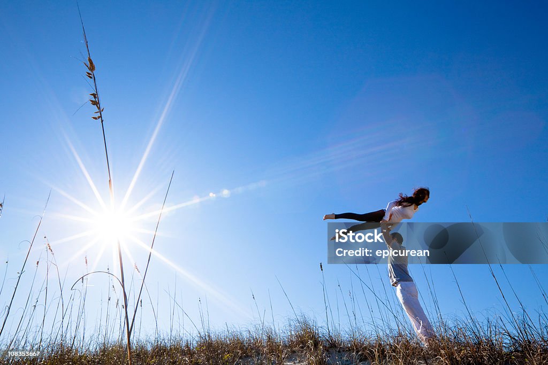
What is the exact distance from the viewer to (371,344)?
3.94 metres

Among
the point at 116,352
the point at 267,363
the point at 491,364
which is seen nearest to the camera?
the point at 491,364

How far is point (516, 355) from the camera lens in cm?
325

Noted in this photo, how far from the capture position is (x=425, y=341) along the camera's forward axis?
3.44m

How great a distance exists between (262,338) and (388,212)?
248 cm

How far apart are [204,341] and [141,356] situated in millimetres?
878

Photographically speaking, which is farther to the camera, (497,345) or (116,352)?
(116,352)

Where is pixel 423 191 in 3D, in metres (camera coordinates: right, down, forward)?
(1.78, 0.10, 4.04)

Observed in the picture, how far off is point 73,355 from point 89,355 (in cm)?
49

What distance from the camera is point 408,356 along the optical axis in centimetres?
337

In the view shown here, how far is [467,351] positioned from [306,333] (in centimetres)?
191

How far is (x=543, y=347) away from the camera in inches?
128

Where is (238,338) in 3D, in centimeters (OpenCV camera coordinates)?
(-52, 233, 507)

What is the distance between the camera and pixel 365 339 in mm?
4086

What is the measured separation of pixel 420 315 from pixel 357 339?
0.90 m

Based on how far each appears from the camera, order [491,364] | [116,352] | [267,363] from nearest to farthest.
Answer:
[491,364], [267,363], [116,352]

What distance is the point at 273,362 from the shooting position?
4047 mm

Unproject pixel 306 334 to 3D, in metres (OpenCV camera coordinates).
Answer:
(0.42, 1.99, 4.43)

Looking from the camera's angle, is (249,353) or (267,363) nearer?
(267,363)

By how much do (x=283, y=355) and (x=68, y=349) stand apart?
2697mm

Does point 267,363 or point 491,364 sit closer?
point 491,364

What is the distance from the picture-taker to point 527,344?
3279 millimetres

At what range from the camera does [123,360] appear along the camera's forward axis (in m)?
1.39
